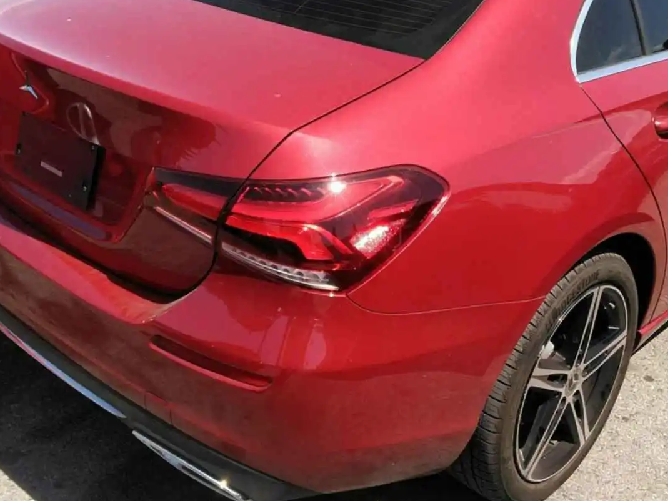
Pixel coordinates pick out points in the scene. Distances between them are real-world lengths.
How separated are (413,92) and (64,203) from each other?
2.95 ft

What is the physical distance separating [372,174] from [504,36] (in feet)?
1.94

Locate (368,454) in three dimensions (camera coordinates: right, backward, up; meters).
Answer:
(0.08, -2.11, -0.45)

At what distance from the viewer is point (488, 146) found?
2.08 metres

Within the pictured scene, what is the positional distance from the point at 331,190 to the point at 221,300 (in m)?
0.34

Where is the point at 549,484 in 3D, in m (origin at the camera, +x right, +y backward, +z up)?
(0.61, -2.64, -0.66)

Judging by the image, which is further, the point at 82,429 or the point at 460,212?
the point at 82,429

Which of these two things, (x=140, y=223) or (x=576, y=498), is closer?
(x=140, y=223)

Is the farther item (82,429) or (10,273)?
(82,429)

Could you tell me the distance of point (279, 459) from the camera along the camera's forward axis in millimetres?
2043

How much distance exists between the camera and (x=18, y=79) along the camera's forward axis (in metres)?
2.32

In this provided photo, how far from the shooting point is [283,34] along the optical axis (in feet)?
7.47

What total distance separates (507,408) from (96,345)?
1.00 m

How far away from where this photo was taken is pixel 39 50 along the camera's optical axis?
2.28 m

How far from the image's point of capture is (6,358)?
313 cm

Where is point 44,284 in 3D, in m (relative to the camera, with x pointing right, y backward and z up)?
(-0.70, -2.30, -0.08)

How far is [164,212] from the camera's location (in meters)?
2.03

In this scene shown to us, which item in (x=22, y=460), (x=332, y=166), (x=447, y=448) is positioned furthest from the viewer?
(x=22, y=460)

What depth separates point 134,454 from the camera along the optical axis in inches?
109

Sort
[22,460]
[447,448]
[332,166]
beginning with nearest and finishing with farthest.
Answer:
[332,166], [447,448], [22,460]

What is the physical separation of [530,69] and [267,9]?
703 mm

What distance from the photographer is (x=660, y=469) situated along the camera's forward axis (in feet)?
9.38

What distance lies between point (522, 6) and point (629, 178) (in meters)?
0.55
